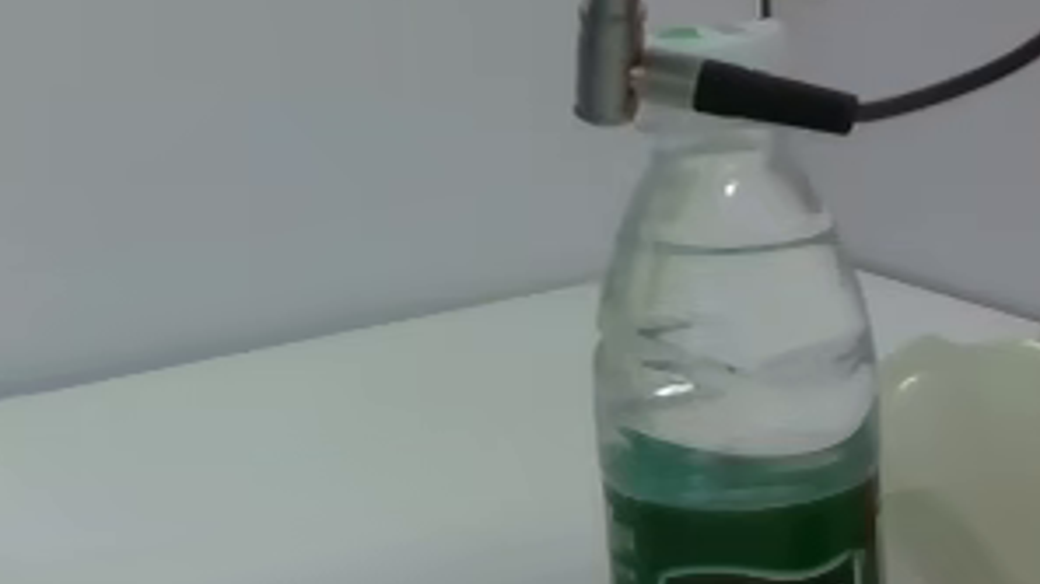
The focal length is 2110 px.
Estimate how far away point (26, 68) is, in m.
0.88
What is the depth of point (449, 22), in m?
0.94
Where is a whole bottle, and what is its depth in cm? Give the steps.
Position in the image: (740, 512)
Edge pixels: (602, 499), (878, 486)
Span in the image = √((878 − 602)² + (499 − 486)²) = 276 px
Physical span ≈ 5.8 cm
Distance from the camera = focal length × physical span ÷ span in the image = 2110 × 5.8 ÷ 276 = 44.3 cm
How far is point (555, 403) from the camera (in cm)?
81.3
